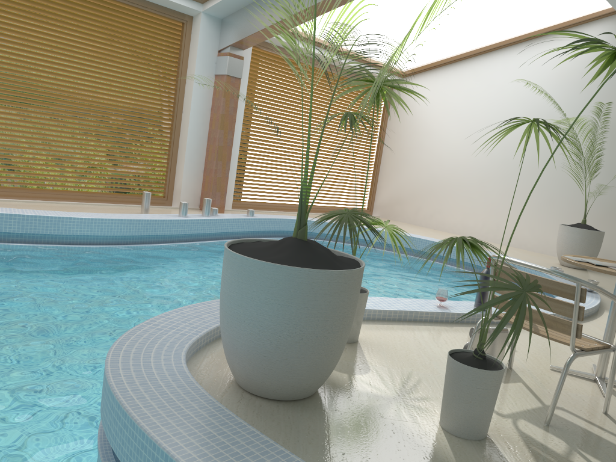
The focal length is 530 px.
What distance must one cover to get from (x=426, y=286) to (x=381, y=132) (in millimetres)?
6325

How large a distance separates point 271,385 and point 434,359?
132 centimetres

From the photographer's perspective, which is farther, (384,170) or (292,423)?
(384,170)

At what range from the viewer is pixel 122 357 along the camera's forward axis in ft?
7.95

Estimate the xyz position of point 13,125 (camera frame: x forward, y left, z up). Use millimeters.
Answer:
(7083, 3910, 1402)

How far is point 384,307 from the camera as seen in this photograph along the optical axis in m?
4.00

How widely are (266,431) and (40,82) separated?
679cm

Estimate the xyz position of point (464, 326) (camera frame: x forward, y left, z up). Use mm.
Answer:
(4094, -1198, -732)

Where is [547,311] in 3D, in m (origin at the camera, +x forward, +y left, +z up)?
(4.66, -2.09, -0.71)

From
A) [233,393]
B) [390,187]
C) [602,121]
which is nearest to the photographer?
[233,393]

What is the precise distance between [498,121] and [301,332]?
9.36 metres

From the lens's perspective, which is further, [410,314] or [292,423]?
[410,314]

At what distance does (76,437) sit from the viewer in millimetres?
2332

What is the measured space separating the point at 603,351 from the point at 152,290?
352 cm

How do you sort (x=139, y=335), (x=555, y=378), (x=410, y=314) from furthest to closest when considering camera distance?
(x=410, y=314)
(x=555, y=378)
(x=139, y=335)

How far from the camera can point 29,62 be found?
23.1ft

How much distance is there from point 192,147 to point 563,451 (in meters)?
7.25

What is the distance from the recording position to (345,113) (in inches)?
122

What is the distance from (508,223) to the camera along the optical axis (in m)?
10.3

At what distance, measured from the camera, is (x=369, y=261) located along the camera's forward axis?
308 inches

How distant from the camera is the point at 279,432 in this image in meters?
2.12

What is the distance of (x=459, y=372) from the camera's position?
2.28m

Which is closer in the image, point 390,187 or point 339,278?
point 339,278
